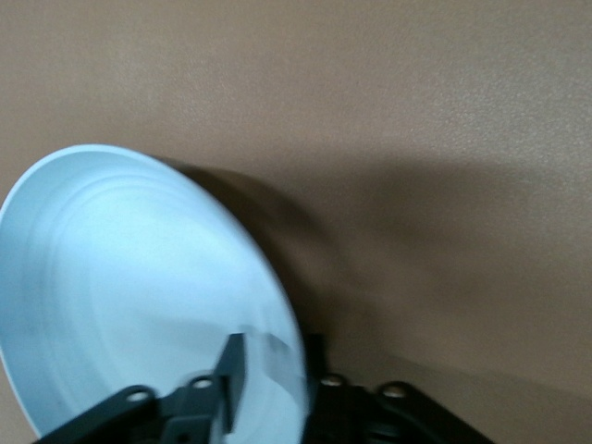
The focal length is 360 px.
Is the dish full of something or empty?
The dish is empty.

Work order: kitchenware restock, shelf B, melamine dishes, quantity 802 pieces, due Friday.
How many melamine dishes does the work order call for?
802 pieces

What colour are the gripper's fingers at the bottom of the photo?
The gripper's fingers are black.

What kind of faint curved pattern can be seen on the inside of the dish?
Rings

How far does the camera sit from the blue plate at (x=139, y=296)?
19.1 centimeters

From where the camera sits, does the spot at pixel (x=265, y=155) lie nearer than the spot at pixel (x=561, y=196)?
No

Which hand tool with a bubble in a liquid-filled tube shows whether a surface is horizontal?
A spirit level

